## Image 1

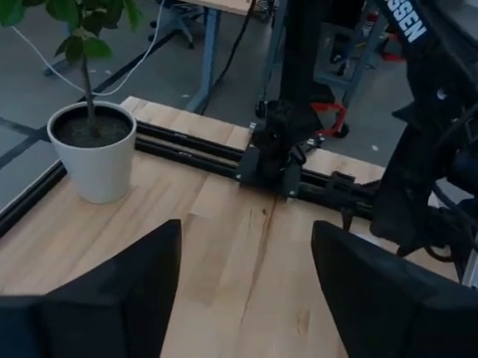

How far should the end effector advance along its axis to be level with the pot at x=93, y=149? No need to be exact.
0.35 meters from the fingertips.
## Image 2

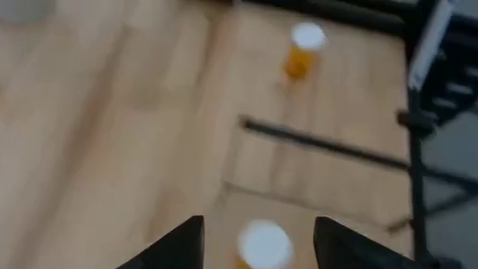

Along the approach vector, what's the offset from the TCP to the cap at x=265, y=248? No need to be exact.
About 0.15 meters.
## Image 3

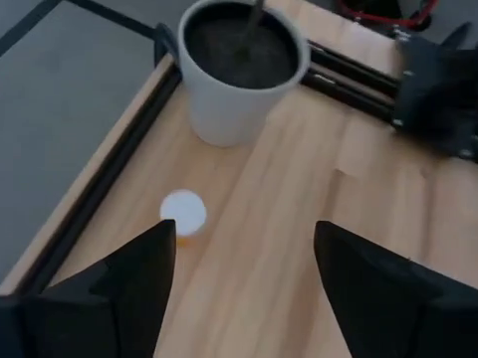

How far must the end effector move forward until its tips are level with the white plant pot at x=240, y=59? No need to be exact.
0.26 meters ahead.
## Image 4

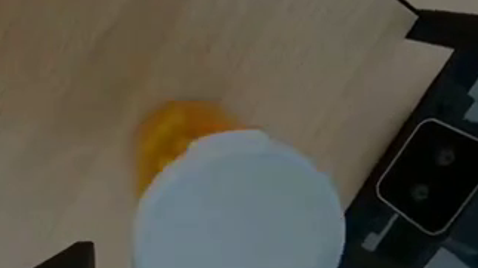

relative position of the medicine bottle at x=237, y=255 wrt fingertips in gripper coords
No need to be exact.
About 0.00 meters to the right, 0.01 meters up and 0.01 meters back.
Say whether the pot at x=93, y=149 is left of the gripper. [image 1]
Yes.
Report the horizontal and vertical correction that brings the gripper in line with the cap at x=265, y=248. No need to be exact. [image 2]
Go 0.02 meters to the right and 0.10 meters down.
